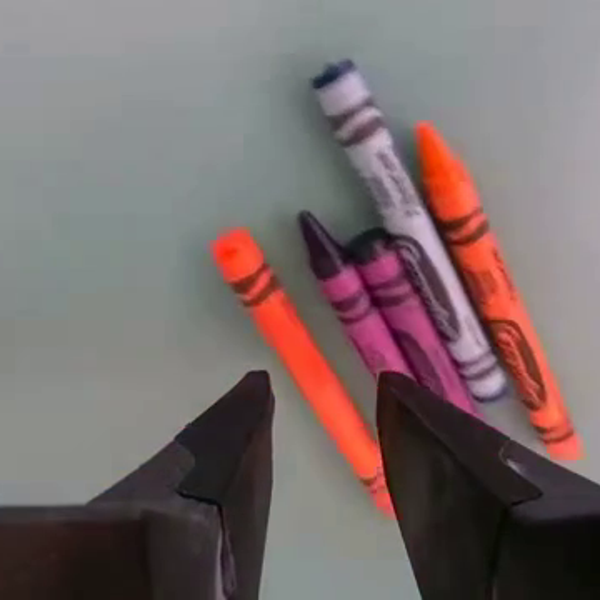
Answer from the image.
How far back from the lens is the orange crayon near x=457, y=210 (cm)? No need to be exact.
10 cm.
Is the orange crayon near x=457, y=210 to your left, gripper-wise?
No.
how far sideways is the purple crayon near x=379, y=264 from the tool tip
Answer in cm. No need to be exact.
1 cm to the right.
